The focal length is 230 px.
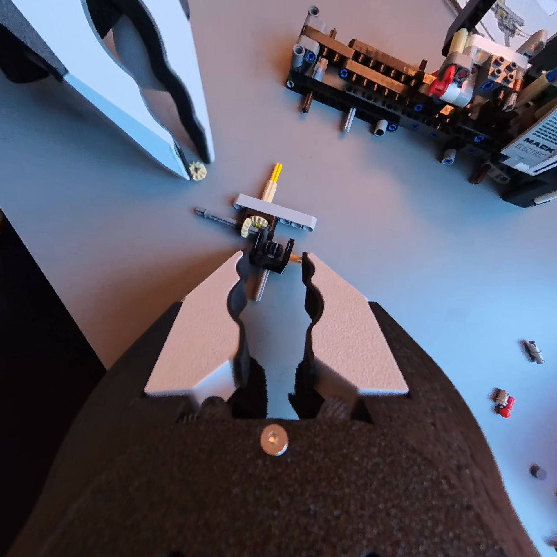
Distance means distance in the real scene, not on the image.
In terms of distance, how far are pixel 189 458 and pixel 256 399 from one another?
10.7 centimetres

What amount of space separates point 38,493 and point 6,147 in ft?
0.652

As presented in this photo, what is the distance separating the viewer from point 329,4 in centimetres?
18.1

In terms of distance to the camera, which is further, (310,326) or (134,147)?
(134,147)

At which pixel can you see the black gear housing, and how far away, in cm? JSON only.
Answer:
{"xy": [269, 253], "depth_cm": 14.7}

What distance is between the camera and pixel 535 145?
13.7 cm

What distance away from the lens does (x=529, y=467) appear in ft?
0.532

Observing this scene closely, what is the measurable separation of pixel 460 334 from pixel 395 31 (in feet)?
0.784

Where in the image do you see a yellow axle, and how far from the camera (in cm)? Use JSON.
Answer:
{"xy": [276, 171], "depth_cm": 15.8}

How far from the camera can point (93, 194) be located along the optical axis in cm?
14.8

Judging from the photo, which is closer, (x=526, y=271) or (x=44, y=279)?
(x=44, y=279)

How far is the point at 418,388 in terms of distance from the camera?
63 mm

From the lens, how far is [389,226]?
0.169m

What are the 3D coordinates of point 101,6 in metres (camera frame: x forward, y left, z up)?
(0.111, 0.084, 0.130)

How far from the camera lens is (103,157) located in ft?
0.495

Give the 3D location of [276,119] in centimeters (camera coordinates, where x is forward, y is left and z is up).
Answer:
(16.7, 0.1, 11.4)

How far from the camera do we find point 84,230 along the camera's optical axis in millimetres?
146

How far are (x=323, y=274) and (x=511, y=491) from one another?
0.208 meters

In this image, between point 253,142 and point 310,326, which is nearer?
point 310,326

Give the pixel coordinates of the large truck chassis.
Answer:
(422, 90)
